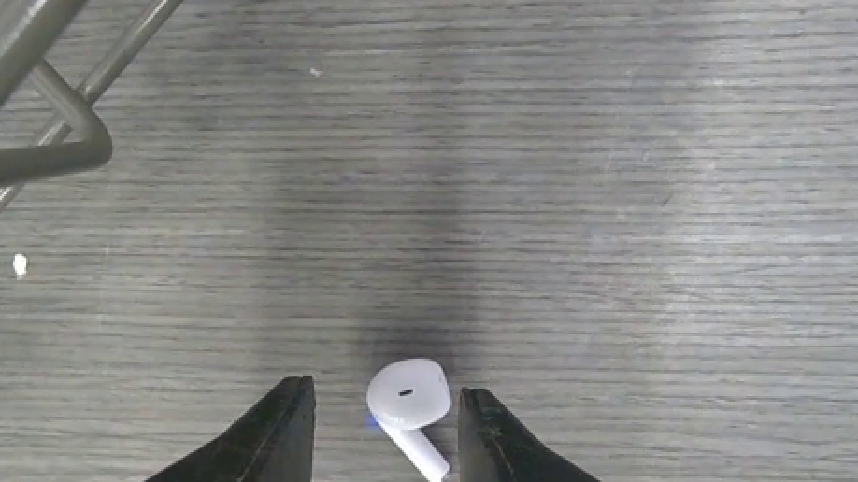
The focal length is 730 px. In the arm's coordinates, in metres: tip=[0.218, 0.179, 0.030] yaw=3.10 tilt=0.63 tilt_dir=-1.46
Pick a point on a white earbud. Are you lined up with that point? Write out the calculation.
White earbud: pixel (406, 393)
Where the gripper would land if it went straight down: (385, 393)
Gap right in the picture ≈ 0.004 m
Gap up in the picture ≈ 0.000 m
Picture right, in the arm's axes = (cos(yaw), sin(yaw)) = (cos(3.10), sin(3.10)) = (-0.999, 0.042)
Picture up, in the arm's axes = (-sin(yaw), cos(yaw)) = (-0.042, -0.999)
Move = gap right × picture right + gap up × picture up = 0.004 × (-0.999, 0.042) + 0.000 × (-0.042, -0.999) = (-0.004, 0.000) m
Goal = tip + move = (0.218, 0.179) + (-0.004, 0.000) = (0.214, 0.179) m
Distance to move = √((-0.004)² + 0.000²) = 0.004 m
Lined up (within 0.02 m)? 0.004 < 0.02, so yes
